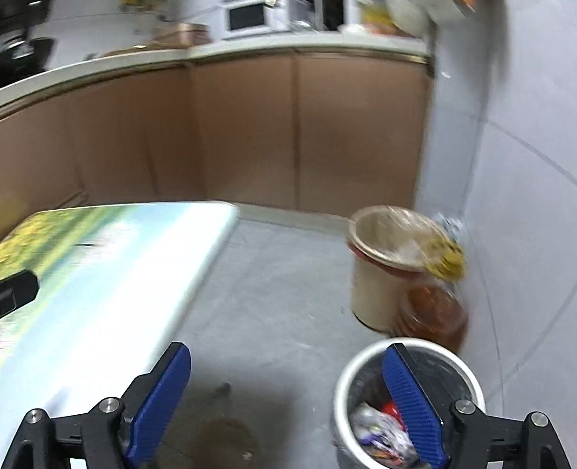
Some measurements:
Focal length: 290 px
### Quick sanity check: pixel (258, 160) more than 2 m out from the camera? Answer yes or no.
no

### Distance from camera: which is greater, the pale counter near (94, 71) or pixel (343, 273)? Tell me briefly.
The more distant is pixel (343, 273).

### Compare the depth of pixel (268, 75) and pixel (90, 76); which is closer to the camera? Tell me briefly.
Going with pixel (90, 76).

